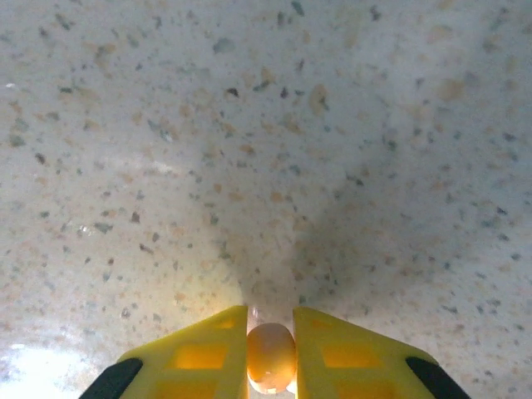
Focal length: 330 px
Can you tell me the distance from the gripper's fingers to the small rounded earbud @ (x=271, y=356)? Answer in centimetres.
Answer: 1.2 centimetres.
